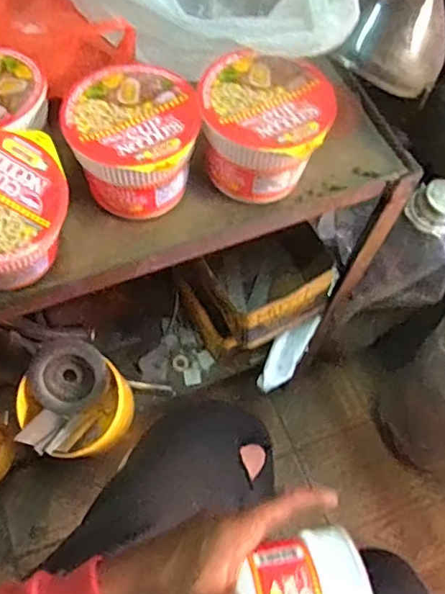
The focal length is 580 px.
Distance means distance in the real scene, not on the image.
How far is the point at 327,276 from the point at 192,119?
237mm

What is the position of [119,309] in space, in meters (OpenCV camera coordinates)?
(-0.128, 0.016, 0.714)

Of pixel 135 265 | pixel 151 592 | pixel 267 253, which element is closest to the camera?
pixel 151 592

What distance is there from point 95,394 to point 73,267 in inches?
9.12

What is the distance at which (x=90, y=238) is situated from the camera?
434 mm

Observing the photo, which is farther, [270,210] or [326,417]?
[326,417]

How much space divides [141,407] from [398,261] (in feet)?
1.12

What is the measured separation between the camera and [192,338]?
2.325 feet

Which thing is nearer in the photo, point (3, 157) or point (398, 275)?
point (3, 157)

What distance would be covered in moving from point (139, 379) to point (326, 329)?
0.24 meters

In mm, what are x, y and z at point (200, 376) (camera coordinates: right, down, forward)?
(-26, 98, 701)

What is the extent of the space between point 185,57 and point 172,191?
4.66 inches

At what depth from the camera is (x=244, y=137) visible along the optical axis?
386mm

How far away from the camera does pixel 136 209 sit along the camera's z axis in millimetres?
420

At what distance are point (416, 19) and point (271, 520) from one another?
447 millimetres

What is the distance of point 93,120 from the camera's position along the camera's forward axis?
0.39 m

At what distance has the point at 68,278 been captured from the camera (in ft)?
1.36

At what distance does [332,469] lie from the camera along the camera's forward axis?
2.622 feet

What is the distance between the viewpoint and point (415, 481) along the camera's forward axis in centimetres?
79.1

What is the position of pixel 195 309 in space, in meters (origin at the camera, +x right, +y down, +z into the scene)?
(-0.031, 0.014, 0.671)

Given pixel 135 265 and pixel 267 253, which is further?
pixel 267 253

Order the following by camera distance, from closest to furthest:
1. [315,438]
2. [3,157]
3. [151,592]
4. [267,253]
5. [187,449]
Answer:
1. [151,592]
2. [3,157]
3. [187,449]
4. [267,253]
5. [315,438]

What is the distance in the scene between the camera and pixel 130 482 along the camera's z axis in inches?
22.85
